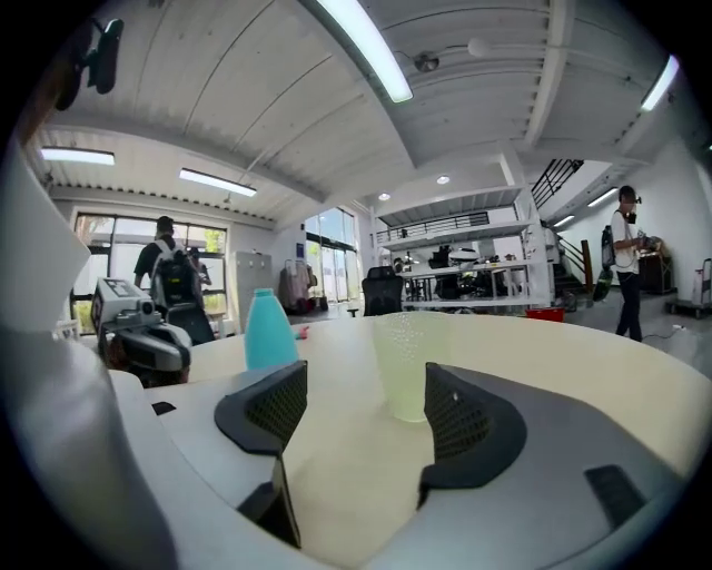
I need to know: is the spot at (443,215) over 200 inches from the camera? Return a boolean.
False
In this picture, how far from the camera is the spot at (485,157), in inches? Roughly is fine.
Roughly 71 inches
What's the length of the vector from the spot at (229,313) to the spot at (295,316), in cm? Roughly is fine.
Roughly 159 centimetres
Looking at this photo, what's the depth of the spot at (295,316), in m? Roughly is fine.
Roughly 3.98 metres
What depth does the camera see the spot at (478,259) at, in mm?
Roughly 1697 millimetres
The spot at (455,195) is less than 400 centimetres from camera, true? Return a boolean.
True
